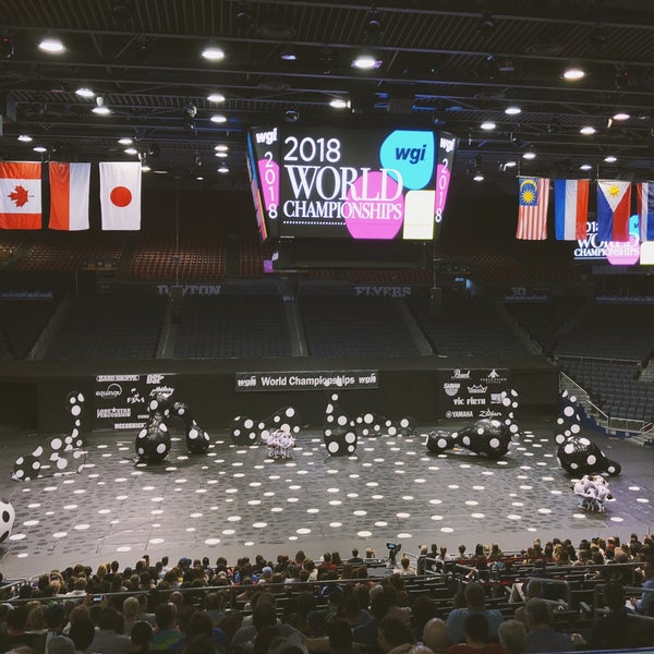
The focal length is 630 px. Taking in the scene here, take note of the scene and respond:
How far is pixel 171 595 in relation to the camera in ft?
21.7

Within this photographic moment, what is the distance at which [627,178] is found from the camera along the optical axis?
66.5 feet

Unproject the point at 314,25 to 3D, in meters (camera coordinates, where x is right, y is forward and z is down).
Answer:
(-0.20, 9.92, -4.75)

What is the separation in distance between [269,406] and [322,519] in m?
9.55

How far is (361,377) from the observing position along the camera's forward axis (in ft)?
78.1

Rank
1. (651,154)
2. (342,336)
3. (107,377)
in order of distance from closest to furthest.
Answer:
(651,154)
(107,377)
(342,336)

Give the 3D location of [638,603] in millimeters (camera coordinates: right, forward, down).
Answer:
(3201, 6480, 2842)

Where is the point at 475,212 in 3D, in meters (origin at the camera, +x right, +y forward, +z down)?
(7.94, 33.62, -6.14)

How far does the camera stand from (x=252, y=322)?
27656 millimetres

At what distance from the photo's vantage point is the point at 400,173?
10.9 metres

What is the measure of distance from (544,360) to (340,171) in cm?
1786

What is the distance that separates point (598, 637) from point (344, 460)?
14.3m

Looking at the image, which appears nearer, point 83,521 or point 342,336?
point 83,521

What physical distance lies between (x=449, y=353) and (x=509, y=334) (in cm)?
374

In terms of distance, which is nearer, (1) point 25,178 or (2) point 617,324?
(1) point 25,178

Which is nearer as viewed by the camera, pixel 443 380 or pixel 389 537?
pixel 389 537

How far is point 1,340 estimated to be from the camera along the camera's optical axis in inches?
984

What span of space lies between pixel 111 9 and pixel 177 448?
554 inches

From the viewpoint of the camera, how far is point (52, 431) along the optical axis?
2189 centimetres

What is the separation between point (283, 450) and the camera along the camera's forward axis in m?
19.0

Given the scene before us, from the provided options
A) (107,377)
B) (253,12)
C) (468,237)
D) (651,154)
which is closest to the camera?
(253,12)

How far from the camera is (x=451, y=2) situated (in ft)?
29.8

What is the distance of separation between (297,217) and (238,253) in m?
20.0
